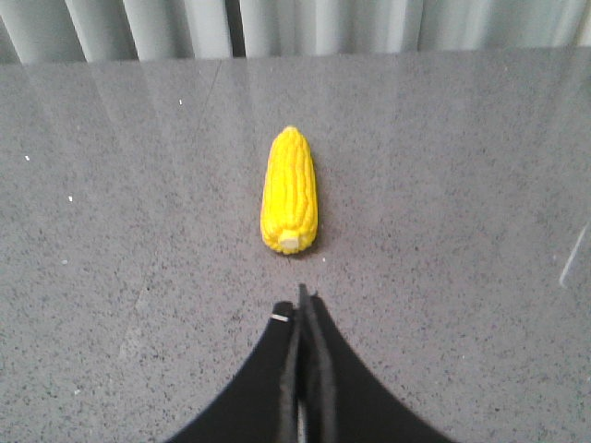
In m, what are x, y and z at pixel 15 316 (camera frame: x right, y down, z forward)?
(-0.223, 0.085, 0.369)

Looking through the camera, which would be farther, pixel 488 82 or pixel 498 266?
pixel 488 82

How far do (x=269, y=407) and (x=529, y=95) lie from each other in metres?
0.631

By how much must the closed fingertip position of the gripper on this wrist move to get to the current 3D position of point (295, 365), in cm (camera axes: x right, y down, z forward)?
(-0.3, -0.3, -3.2)

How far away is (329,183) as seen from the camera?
47.7 cm

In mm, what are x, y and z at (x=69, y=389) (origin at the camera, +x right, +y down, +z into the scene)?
(-156, 126, 322)

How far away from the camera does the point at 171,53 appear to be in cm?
74.9

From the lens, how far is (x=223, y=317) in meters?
0.360

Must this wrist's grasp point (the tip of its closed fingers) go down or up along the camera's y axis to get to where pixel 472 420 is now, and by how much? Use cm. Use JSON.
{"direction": "down", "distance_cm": 10.3}

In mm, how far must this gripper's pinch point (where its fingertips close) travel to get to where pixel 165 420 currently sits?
232

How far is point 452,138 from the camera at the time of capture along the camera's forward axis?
0.525 metres

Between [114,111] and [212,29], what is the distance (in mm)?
208

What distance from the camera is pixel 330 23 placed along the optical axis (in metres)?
0.685

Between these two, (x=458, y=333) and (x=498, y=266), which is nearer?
(x=458, y=333)

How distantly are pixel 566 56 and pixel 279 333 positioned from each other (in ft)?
2.432

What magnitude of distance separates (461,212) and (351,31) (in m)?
0.394

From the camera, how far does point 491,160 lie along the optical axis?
0.493 metres

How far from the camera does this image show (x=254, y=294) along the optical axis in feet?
1.231

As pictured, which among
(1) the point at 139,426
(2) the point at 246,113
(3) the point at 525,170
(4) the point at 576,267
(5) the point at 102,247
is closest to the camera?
(1) the point at 139,426

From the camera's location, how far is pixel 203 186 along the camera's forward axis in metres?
0.481

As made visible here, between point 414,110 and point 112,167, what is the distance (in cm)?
36.9

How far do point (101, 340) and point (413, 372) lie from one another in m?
0.233

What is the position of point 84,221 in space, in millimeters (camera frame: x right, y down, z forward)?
(-203, 11, 446)

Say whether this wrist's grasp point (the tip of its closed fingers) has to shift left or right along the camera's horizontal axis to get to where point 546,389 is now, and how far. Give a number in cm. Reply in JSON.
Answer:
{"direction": "right", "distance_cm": 16.7}

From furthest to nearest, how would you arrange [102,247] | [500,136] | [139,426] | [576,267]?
1. [500,136]
2. [102,247]
3. [576,267]
4. [139,426]

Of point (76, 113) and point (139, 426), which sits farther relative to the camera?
point (76, 113)

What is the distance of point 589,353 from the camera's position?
0.324m
